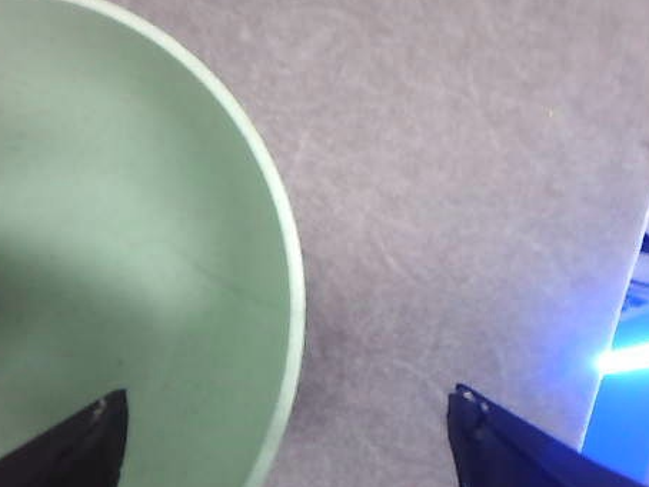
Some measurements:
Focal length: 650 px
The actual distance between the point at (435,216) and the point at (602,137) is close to 8.2 cm.
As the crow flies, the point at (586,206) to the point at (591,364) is 6.6 cm.
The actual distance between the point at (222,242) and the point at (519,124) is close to 15.8 cm.
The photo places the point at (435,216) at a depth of 27.4 cm.
